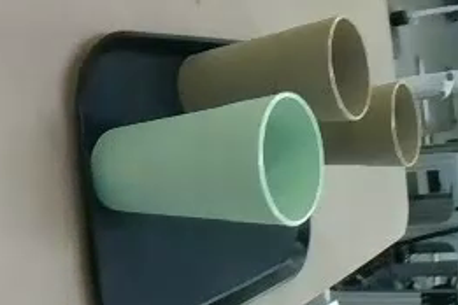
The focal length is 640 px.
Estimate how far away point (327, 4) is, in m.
0.886
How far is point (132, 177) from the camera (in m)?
0.444
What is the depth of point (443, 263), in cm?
258.3
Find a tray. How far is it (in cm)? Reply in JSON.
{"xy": [171, 274], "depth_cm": 53.7}
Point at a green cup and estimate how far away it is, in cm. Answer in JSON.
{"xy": [244, 160], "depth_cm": 38.3}
